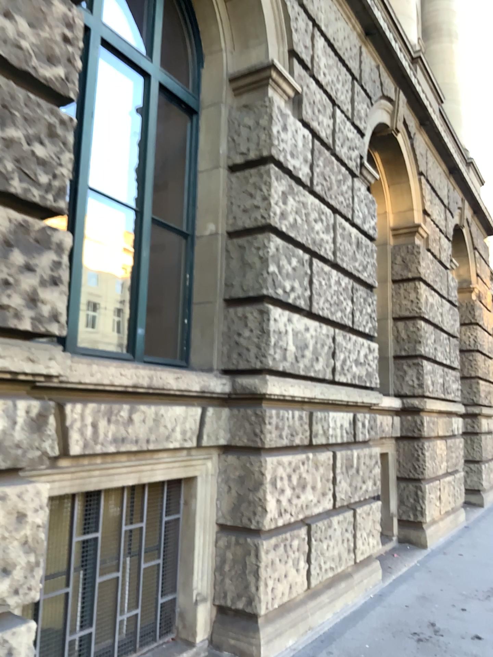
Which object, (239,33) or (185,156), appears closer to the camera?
(239,33)

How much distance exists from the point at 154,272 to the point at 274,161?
3.97 feet

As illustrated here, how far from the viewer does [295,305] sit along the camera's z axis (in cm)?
406

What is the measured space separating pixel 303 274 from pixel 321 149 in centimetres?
128

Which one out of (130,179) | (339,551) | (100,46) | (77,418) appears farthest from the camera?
(339,551)

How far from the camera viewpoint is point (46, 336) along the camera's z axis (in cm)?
219

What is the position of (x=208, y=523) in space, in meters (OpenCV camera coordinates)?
(-0.25, 1.33, 3.62)

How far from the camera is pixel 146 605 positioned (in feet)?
11.0

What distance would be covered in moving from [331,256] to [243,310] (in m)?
1.29

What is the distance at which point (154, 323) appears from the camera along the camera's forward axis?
380 centimetres

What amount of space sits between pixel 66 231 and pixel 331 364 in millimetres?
2714

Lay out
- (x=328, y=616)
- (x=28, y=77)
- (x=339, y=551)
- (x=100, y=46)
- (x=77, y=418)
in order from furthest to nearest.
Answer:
(x=339, y=551) > (x=328, y=616) > (x=100, y=46) > (x=77, y=418) > (x=28, y=77)

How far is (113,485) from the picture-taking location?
9.41 feet

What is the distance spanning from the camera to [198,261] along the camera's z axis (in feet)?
13.1

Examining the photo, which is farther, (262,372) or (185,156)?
(185,156)

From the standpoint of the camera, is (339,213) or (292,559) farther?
(339,213)

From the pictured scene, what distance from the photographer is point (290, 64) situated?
436 centimetres

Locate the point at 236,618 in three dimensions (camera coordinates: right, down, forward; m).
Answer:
(-0.06, 1.91, 3.54)

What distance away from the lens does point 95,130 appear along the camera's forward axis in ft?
10.8

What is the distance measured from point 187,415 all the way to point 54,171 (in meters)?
1.68

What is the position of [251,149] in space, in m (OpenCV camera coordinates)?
(0.04, -1.25, 4.00)

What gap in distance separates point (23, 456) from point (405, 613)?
11.4ft

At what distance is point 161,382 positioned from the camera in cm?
316
